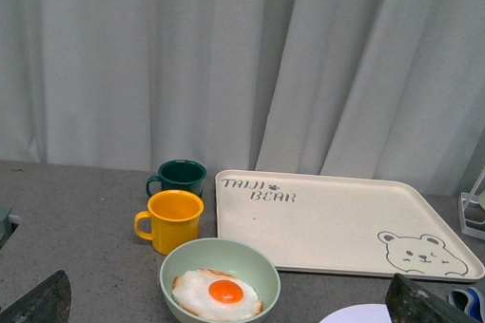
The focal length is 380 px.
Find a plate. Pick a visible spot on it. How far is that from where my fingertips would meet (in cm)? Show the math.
Where the fingertips would meet: pixel (228, 284), depth ≈ 10.2 cm
Plate: pixel (312, 223), depth ≈ 61.5 cm
Ahead = object depth - fingertip depth = 61.5 - 10.2 = 51.3 cm
Right of the fingertips ≈ 18.7 cm
Down from the fingertips ≈ -0.5 cm
Straight-line distance = sqrt(ahead^2 + right^2 + down^2) = sqrt(51.3^2 + 18.7^2 + (-0.5)^2) = 54.6 cm
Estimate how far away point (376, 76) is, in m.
0.61
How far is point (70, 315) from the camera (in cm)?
43.5
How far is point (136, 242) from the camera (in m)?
0.56
